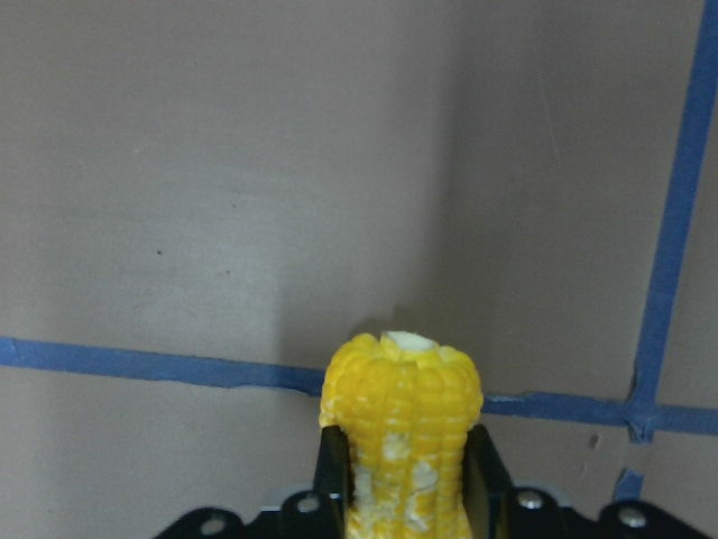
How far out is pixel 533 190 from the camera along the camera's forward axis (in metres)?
0.172

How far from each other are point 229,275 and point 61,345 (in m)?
0.063

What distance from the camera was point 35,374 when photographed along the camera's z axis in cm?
17.8

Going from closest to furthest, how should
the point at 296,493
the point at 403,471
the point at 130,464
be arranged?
the point at 296,493, the point at 403,471, the point at 130,464

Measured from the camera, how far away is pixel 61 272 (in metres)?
0.173

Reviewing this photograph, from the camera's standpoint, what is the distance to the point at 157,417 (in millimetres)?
181

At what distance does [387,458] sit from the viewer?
14.2cm

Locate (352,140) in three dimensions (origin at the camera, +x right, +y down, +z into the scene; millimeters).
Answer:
(-3, -42, 169)

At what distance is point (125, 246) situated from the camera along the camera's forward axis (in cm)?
17.2

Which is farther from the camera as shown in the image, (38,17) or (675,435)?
(675,435)

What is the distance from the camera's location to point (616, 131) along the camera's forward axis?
0.170 meters

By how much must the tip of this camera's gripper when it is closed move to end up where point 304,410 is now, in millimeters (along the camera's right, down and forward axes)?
(-33, -9, 22)

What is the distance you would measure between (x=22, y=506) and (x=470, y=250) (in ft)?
0.600

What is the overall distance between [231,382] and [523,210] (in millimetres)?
115

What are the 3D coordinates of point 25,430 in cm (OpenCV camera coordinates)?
(-11.8, 5.6, 18.1)

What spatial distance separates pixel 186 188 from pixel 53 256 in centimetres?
5.0

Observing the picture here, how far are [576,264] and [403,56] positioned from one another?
0.293 ft

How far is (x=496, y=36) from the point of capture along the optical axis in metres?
0.165

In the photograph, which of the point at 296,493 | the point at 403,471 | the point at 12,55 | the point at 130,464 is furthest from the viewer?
the point at 130,464

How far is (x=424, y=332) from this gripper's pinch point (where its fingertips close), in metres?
0.042

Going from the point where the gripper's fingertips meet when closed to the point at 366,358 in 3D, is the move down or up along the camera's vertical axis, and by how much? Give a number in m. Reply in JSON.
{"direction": "up", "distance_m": 0.032}

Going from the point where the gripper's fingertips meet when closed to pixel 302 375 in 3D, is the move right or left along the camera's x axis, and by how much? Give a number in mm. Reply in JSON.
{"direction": "left", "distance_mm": 33}

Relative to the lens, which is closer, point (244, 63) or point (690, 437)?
point (244, 63)

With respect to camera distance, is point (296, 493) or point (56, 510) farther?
point (56, 510)

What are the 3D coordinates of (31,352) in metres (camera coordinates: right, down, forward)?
(-0.112, 0.027, 0.177)

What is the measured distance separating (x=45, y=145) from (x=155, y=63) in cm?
4.4

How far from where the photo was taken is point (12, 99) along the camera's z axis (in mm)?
164
